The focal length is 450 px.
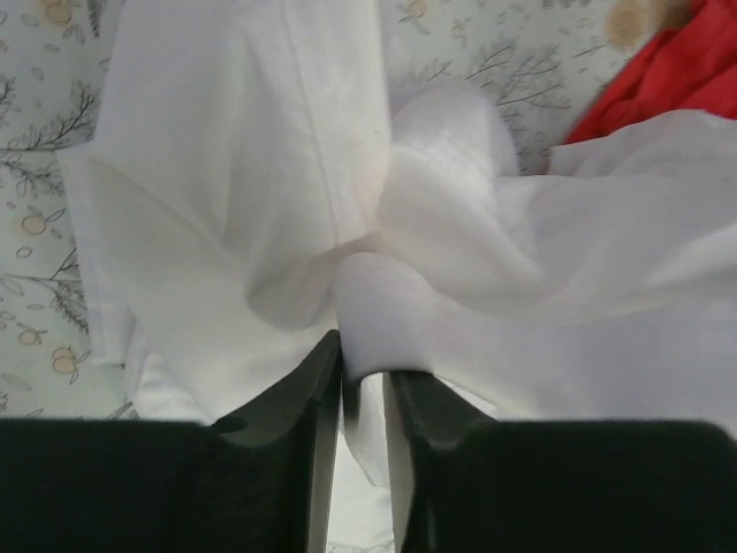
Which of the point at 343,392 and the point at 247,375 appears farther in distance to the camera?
the point at 247,375

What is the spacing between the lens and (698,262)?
15.0 cm

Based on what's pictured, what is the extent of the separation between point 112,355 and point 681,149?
301 mm

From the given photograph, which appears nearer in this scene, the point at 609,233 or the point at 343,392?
the point at 343,392

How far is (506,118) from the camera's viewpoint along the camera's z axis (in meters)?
0.269

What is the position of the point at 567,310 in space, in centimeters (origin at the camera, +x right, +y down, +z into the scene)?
(7.3, 1.0, 16.7)

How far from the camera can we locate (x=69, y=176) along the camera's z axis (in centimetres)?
20.5

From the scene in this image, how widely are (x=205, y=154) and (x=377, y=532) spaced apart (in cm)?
21.6

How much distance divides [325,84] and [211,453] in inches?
4.24

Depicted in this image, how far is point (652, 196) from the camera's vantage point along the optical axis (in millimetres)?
172

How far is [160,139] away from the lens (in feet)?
0.459

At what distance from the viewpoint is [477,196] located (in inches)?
5.87

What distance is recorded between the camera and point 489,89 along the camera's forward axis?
26.3 centimetres

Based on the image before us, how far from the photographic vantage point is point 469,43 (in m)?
0.255

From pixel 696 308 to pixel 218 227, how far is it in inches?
6.30

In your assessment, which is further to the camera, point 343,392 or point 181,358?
point 181,358

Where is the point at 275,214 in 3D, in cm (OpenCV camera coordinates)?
(-2.9, -2.1, 13.5)

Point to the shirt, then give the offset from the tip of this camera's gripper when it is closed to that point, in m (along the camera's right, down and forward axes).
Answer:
[253,150], offset (-0.030, -0.057, -0.020)
